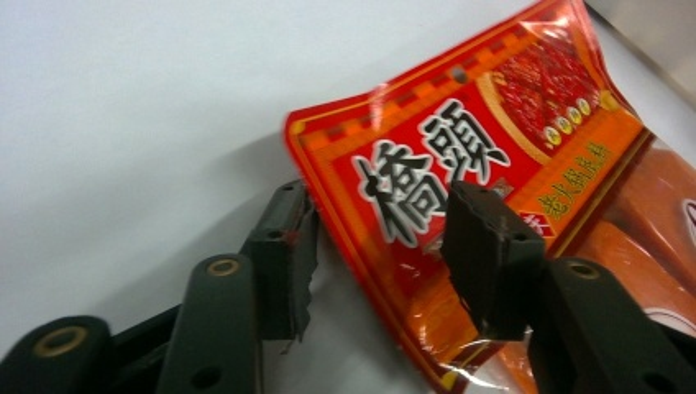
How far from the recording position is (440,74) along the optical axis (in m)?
0.140

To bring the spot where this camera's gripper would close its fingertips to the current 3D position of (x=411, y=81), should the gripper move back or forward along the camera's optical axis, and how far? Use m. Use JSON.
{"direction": "forward", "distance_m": 0.019}

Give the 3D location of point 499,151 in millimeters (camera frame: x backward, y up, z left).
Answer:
(-135, 17, -58)

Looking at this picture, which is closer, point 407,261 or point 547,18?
point 407,261

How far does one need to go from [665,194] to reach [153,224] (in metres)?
0.186

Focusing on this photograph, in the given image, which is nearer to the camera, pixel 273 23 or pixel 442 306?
pixel 442 306

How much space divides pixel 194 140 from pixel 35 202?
4.3cm

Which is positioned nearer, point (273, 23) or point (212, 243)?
point (212, 243)

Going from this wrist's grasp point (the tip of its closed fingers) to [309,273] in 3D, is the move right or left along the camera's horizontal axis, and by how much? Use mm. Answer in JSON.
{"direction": "left", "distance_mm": 19}

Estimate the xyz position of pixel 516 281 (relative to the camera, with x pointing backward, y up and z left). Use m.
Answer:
(-0.071, -0.017, -0.033)

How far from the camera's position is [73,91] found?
107 mm

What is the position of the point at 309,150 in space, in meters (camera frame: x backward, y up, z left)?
(-0.100, 0.013, 0.011)

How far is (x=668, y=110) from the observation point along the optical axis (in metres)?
0.217

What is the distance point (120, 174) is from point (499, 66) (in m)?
0.148

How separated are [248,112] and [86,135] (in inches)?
1.88

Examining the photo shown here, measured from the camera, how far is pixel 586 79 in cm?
17.3

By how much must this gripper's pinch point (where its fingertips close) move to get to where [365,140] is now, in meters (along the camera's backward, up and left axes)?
(0.000, 0.026, 0.004)

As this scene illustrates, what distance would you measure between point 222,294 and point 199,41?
10.6 cm

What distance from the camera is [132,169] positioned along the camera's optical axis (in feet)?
0.335

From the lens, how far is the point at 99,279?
0.289 feet

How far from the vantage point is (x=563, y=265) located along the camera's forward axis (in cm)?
6.7

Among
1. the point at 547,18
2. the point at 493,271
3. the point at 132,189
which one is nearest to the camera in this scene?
the point at 493,271

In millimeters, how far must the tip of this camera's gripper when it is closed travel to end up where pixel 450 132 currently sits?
45

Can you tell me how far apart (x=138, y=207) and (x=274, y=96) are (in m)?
0.060

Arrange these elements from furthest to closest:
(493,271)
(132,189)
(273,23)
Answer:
(273,23), (132,189), (493,271)

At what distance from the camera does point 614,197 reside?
136 millimetres

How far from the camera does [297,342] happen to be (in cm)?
9.7
